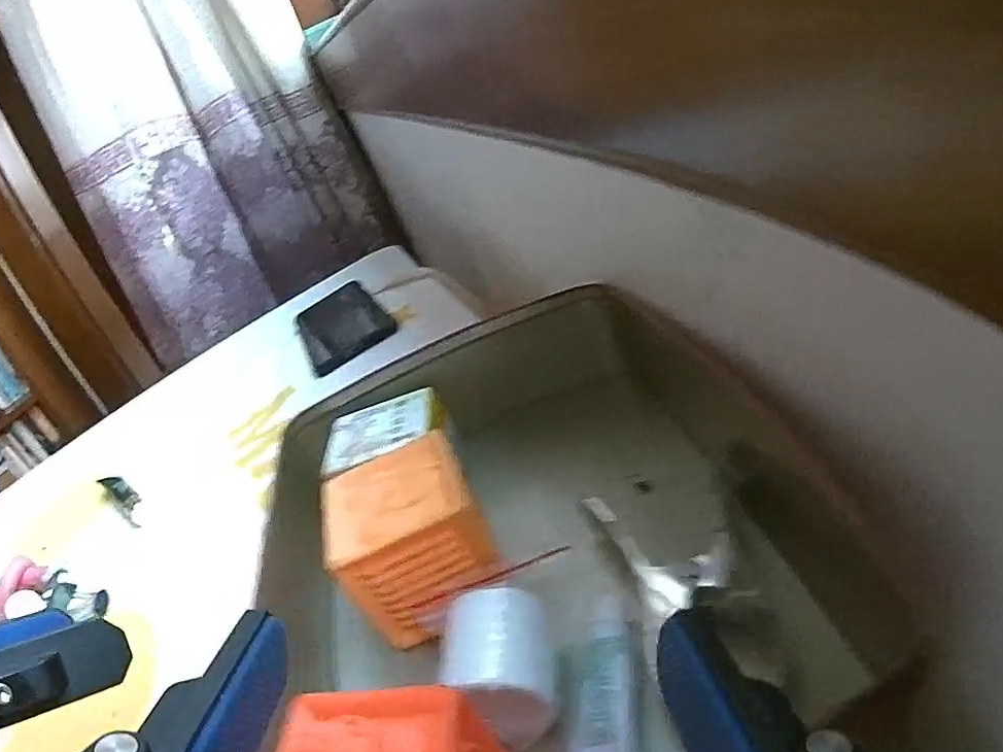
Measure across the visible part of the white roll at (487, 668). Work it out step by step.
Actual size ≈ 3.6 cm
Edges: (439, 670), (558, 666)
Size in pixels = √((558 − 439)² + (670 − 666)²) = 119 px
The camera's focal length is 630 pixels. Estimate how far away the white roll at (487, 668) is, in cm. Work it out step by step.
Depth = focal length × actual size / size in pixels = 630 × 3.6 / 119 = 19.1 cm
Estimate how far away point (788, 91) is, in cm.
10.2
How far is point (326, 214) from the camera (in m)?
0.989
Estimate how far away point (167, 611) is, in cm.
33.4
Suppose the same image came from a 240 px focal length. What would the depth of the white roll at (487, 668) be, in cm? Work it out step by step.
Depth = focal length × actual size / size in pixels = 240 × 3.6 / 119 = 7.3 cm
